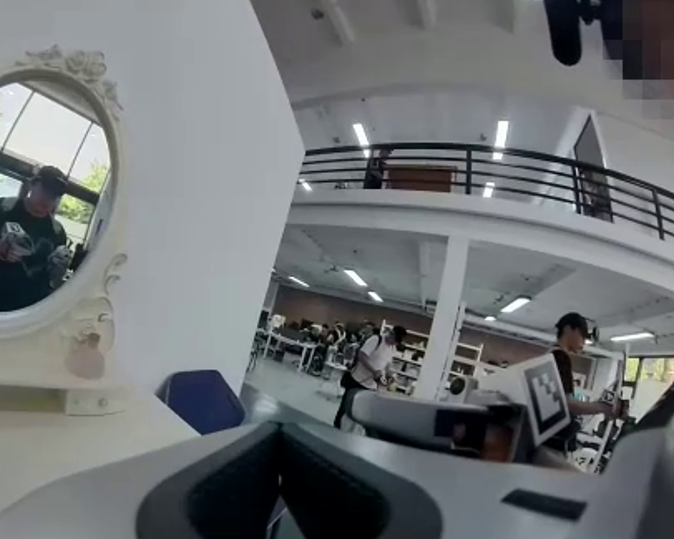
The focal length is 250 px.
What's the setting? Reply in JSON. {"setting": "large indoor workspace with a railed upper level"}
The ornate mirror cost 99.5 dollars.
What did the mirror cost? 99.5 dollars
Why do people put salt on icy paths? Salt lowers the freezing point of water, which helps the ice melt.
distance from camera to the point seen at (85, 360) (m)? Roughly 0.33 metres.
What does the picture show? A wide-angle view past a gripper shows an ornate oval mirror by a white wall, with people, desks and shelves in a large two-level workspace.
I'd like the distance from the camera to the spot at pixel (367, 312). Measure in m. 4.76 metres, roughly.
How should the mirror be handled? Hold it by its sturdy outer frame with both hands, avoiding the glass and the delicate carvings.
